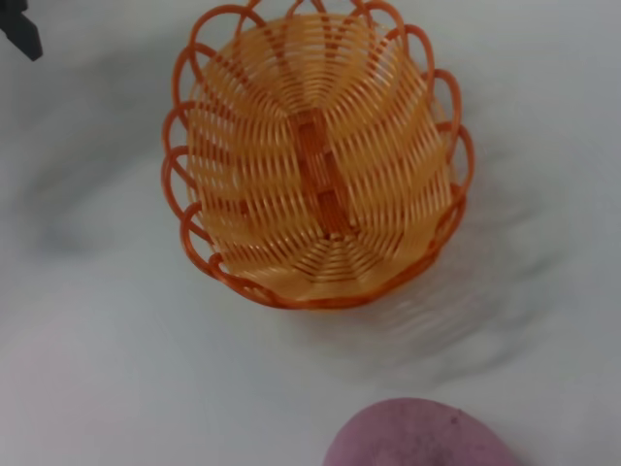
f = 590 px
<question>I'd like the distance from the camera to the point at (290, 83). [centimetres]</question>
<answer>30.5 centimetres from the camera.</answer>
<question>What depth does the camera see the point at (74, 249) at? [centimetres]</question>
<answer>30.0 centimetres, roughly.</answer>
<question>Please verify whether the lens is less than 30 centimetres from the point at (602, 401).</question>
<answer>Yes</answer>
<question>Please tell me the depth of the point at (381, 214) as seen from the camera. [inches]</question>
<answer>Roughly 10.2 inches from the viewpoint.</answer>
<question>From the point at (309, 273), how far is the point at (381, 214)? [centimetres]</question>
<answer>My estimate is 4.2 centimetres.</answer>
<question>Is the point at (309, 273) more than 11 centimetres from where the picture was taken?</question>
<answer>Yes</answer>
